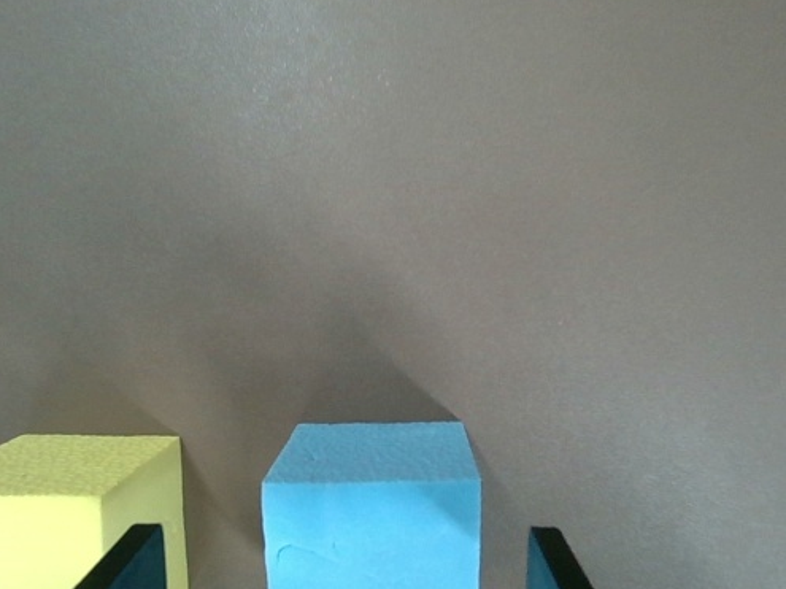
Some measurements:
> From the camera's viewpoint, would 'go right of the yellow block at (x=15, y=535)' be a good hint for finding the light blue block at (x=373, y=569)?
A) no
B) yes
B
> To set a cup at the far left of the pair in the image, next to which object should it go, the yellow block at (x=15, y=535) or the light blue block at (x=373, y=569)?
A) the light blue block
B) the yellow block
B
